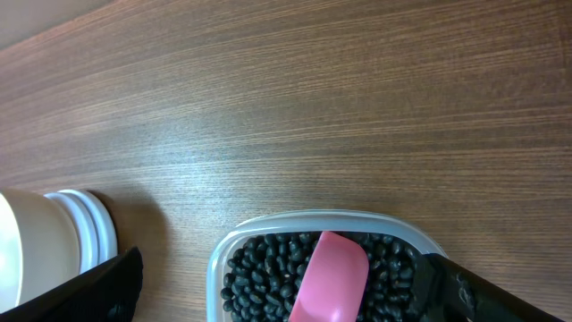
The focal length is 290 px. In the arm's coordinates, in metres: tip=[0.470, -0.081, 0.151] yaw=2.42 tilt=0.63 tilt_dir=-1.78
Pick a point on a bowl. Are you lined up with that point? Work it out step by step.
Bowl: at (307, 220)
Spot straight below the gripper: (333, 232)
Offset right in the image ≈ -0.017 m
Offset up in the image ≈ 0.007 m
Image right, in the arm's axes = (cos(yaw), sin(yaw)) = (cos(2.42), sin(2.42)) = (-0.751, 0.661)
Image up, in the arm's axes = (-sin(yaw), cos(yaw)) = (-0.661, -0.751)
Move = offset right × image right + offset up × image up = -0.017 × (-0.751, 0.661) + 0.007 × (-0.661, -0.751) = (0.008, -0.016) m
New position = tip + move = (0.470, -0.081) + (0.008, -0.016) = (0.478, -0.097) m
Distance to move = √(0.008² + (-0.016)²) = 0.018 m
Lined up (within 0.02 m)? 0.018 < 0.02, so yes
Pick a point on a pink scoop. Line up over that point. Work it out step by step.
Pink scoop: at (331, 293)
Spot straight below the gripper: (333, 232)
Offset right in the image ≈ 0.001 m
Offset up in the image ≈ -0.033 m
Image right, in the arm's axes = (cos(yaw), sin(yaw)) = (cos(2.42), sin(2.42)) = (-0.751, 0.661)
Image up, in the arm's axes = (-sin(yaw), cos(yaw)) = (-0.661, -0.751)
Move = offset right × image right + offset up × image up = 0.001 × (-0.751, 0.661) + (-0.033) × (-0.661, -0.751) = (0.021, 0.025) m
New position = tip + move = (0.470, -0.081) + (0.021, 0.025) = (0.491, -0.056) m
Distance to move = √(0.021² + 0.025²) = 0.033 m
Lined up before the move (within 0.02 m)? 0.033 ≥ 0.02, so no
